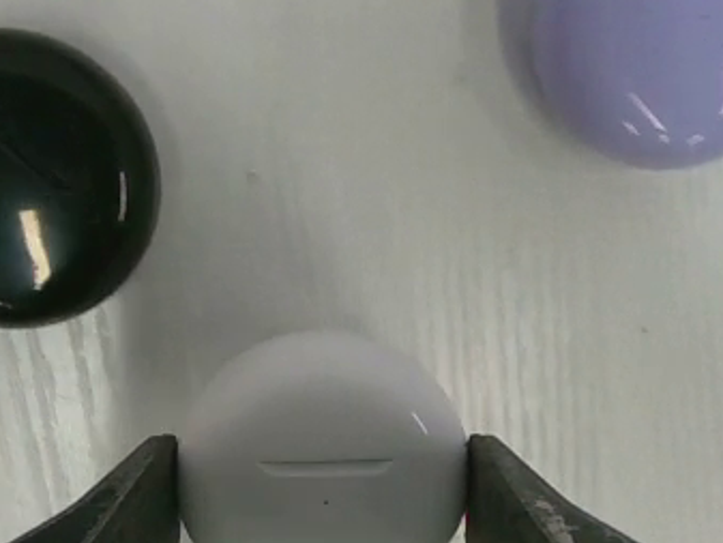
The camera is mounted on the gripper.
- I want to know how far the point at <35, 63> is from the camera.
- ~0.13 metres
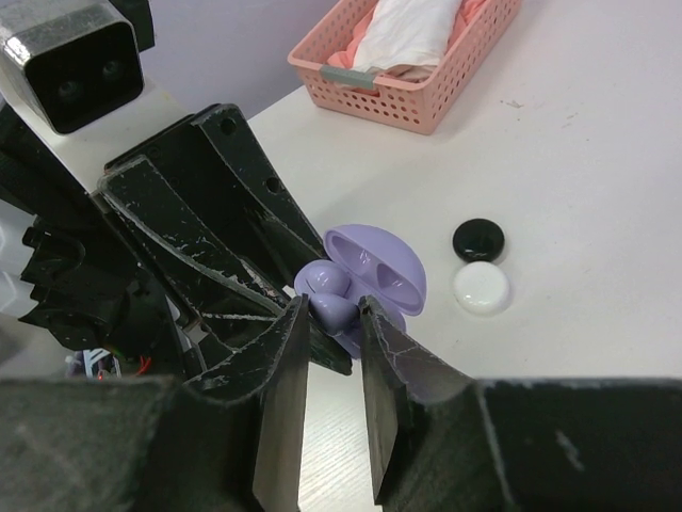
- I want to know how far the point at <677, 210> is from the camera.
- ~0.38 metres
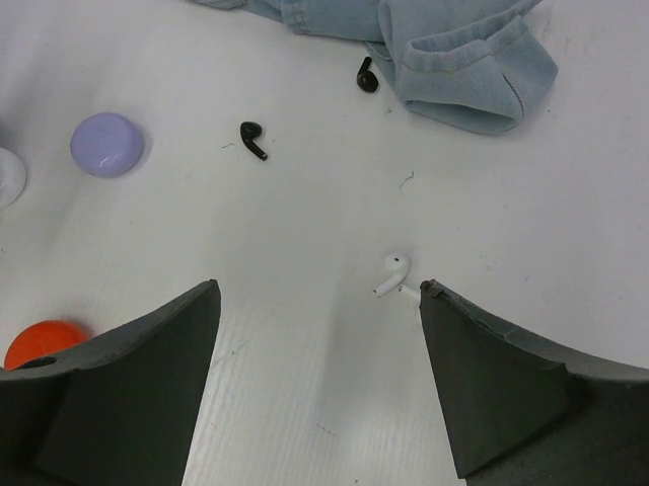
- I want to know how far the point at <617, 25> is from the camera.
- ~0.32 metres
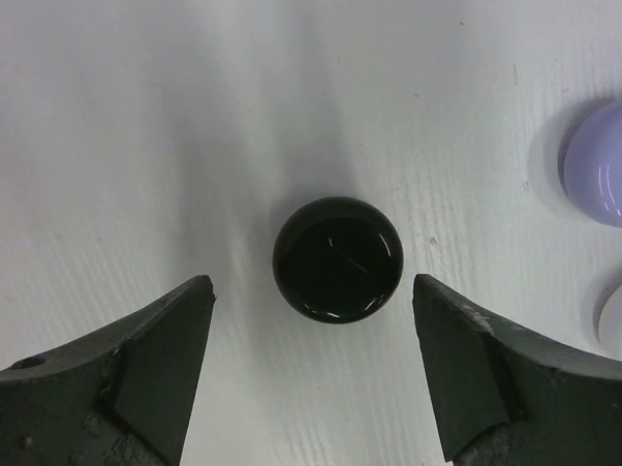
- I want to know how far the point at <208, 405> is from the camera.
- ~0.18 metres
